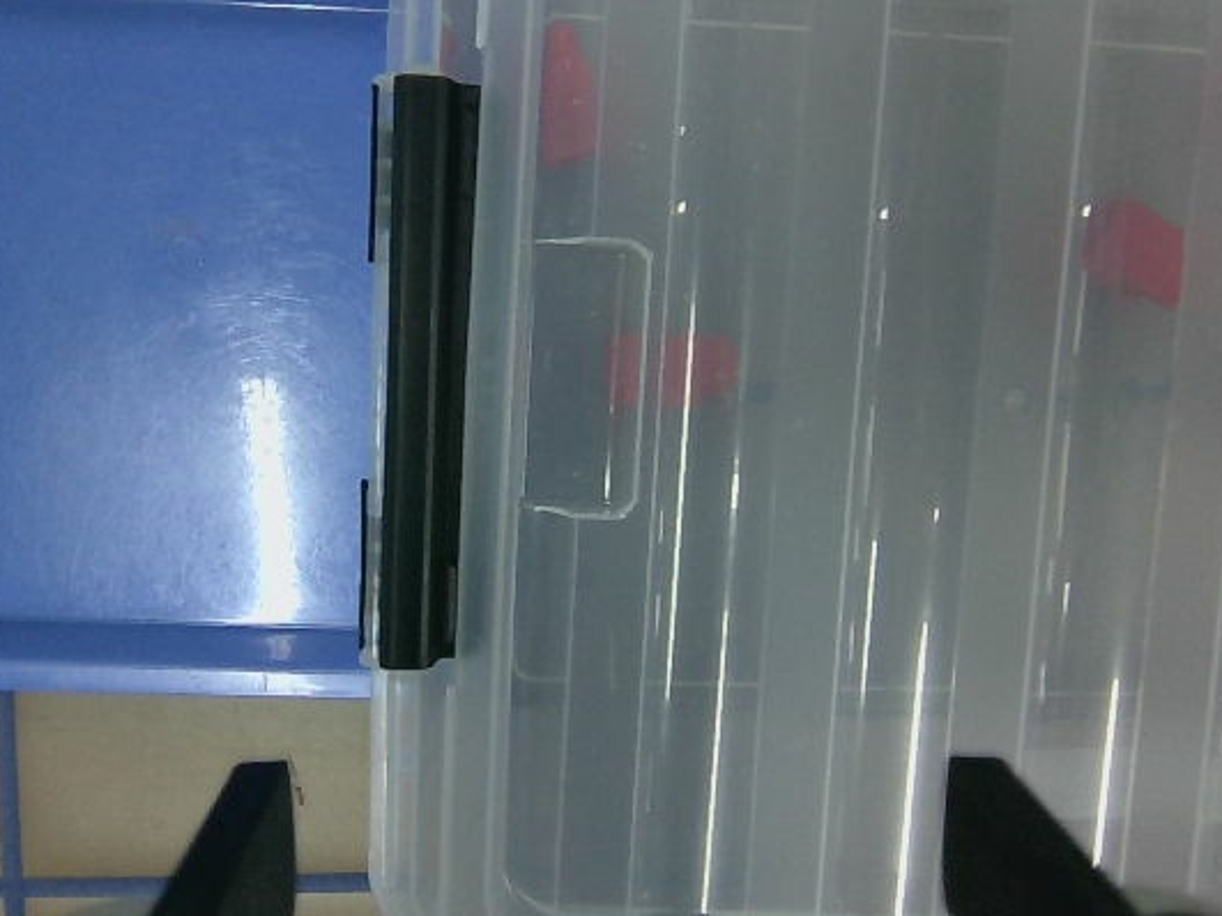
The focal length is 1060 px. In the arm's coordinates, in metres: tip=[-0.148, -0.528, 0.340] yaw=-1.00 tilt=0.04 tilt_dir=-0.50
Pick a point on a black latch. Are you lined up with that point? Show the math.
Black latch: pixel (436, 111)
Spot straight below the gripper: (546, 446)
Gap right in the image ~ -0.038 m
Gap up in the image ~ 0.124 m
Image right, in the arm's axes = (cos(yaw), sin(yaw)) = (cos(-1.00), sin(-1.00)) = (0.540, -0.841)
Image up, in the arm's axes = (-sin(yaw), cos(yaw)) = (0.841, 0.540)
Move = gap right * image right + gap up * image up = -0.038 * (0.540, -0.841) + 0.124 * (0.841, 0.540) = (0.084, 0.099) m
New position = tip + move = (-0.148, -0.528) + (0.084, 0.099) = (-0.064, -0.429) m
Distance to move = sqrt(0.084**2 + 0.099**2) = 0.130 m
Lined up (within 0.02 m)? 0.130 >= 0.02, so no
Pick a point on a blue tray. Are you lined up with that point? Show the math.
Blue tray: pixel (113, 279)
Spot straight below the gripper: (546, 446)
Gap right in the image ~ -0.196 m
Gap up in the image ~ 0.078 m
Image right, in the arm's axes = (cos(yaw), sin(yaw)) = (cos(-1.00), sin(-1.00)) = (0.540, -0.841)
Image up, in the arm's axes = (-sin(yaw), cos(yaw)) = (0.841, 0.540)
Move = gap right * image right + gap up * image up = -0.196 * (0.540, -0.841) + 0.078 * (0.841, 0.540) = (-0.040, 0.207) m
New position = tip + move = (-0.148, -0.528) + (-0.040, 0.207) = (-0.188, -0.321) m
Distance to move = sqrt((-0.040)**2 + 0.207**2) = 0.211 m
Lined up (within 0.02 m)? 0.211 >= 0.02, so no
